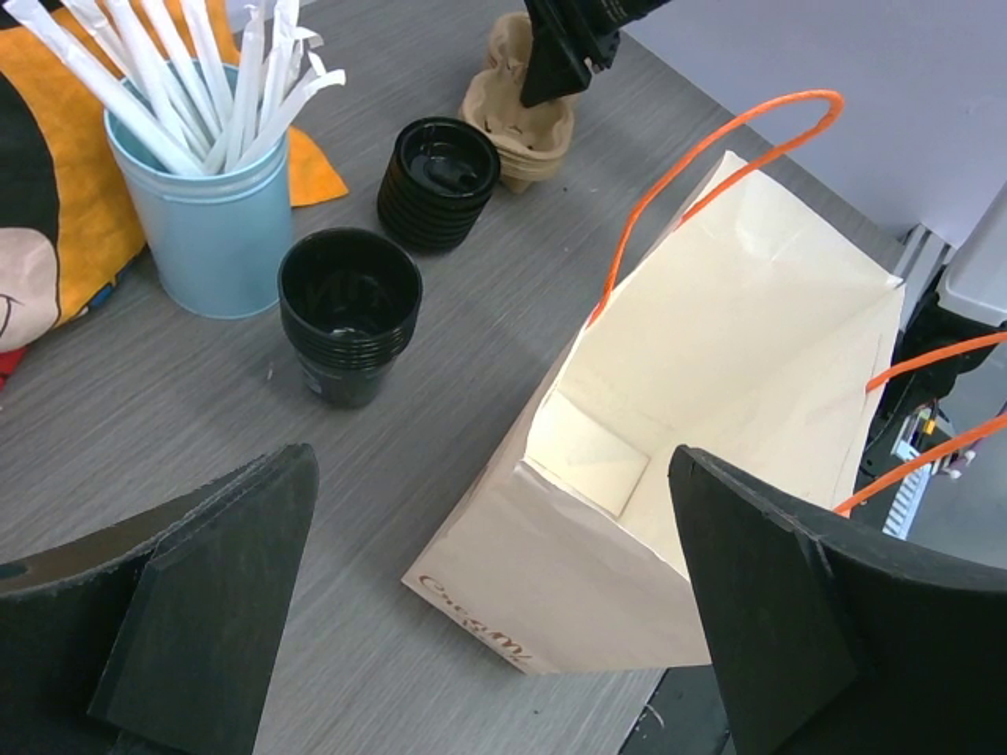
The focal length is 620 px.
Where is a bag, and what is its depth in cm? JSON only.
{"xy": [738, 394], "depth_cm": 41.3}
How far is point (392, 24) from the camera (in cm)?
71.0
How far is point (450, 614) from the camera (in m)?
0.417
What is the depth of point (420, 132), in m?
0.517
